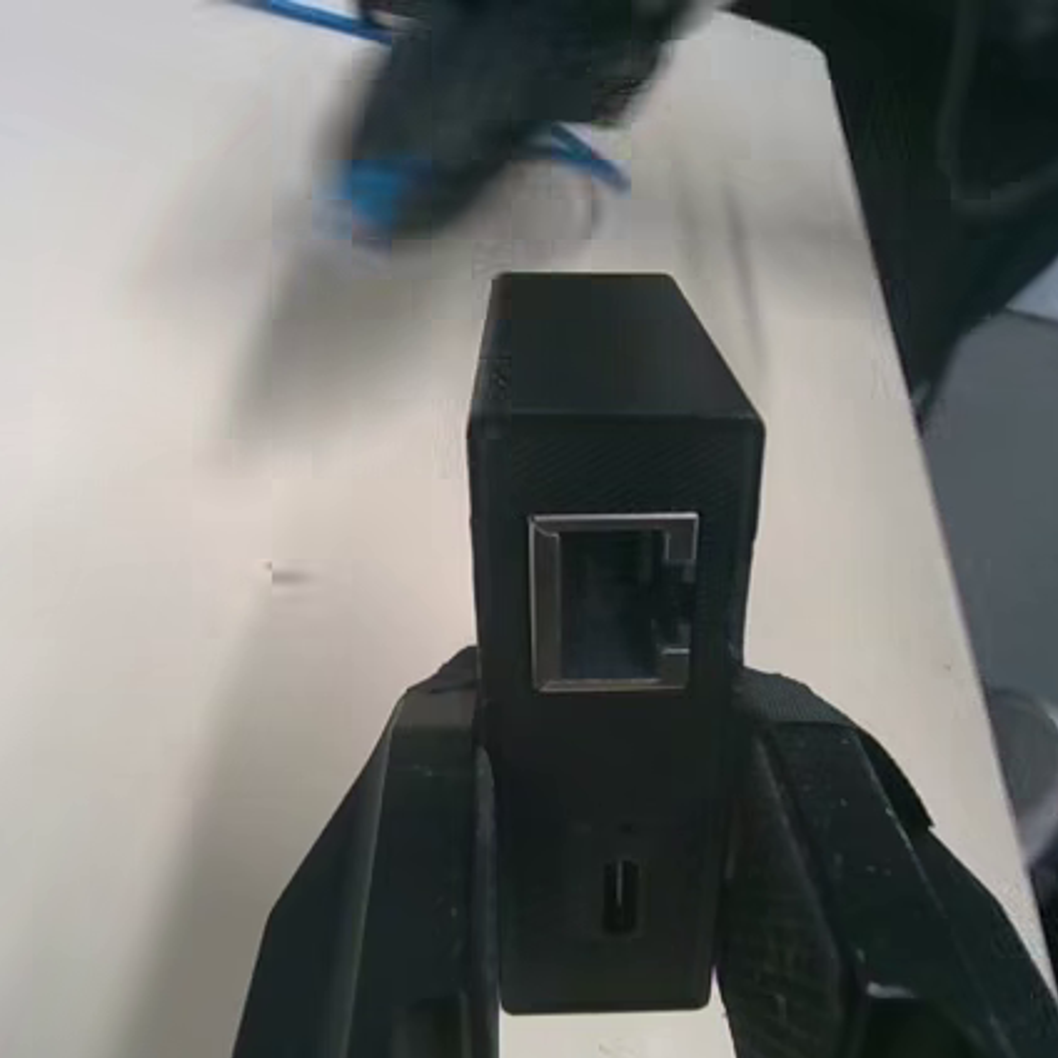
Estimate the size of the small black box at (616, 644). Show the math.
Physical span ~ 7.5 cm
Endpoints: (616, 278), (616, 1009)
Apparent span = 1009 - 278 = 731 px
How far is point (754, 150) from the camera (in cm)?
41.3
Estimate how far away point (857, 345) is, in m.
0.333
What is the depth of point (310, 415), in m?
0.234
